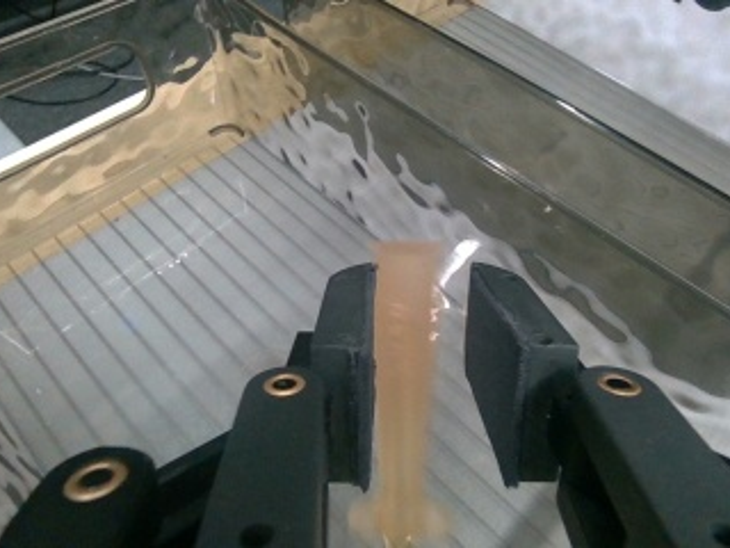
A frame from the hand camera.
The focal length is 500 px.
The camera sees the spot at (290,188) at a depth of 23.4cm.
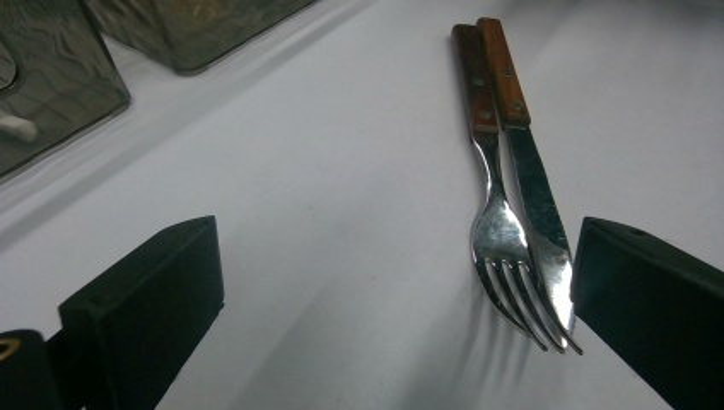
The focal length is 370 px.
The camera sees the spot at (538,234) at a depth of 14.6cm.
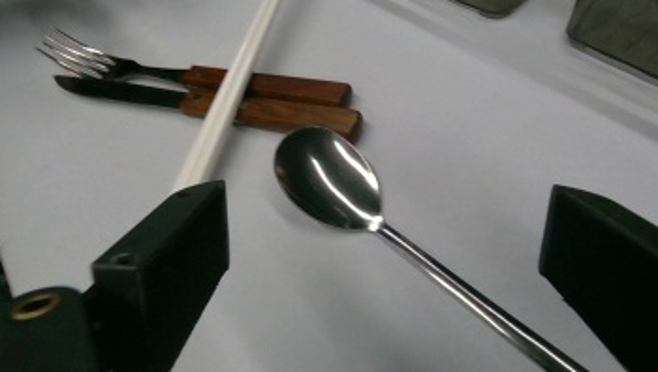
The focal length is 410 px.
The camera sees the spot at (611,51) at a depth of 18.3cm.
